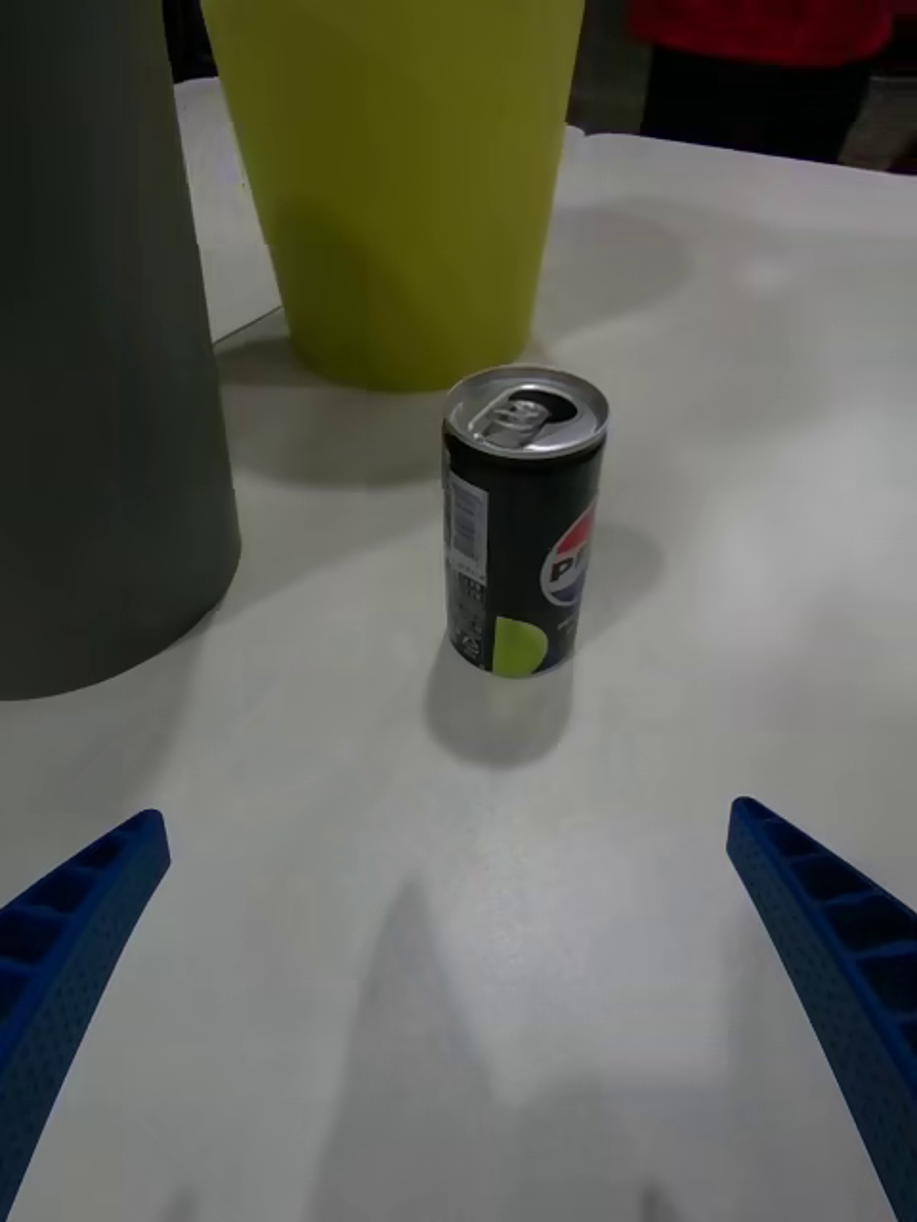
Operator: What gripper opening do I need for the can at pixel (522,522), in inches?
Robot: 2.0
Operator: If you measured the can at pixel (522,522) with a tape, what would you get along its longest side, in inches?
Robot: 4.4
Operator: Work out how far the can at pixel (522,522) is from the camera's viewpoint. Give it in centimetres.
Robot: 23.3
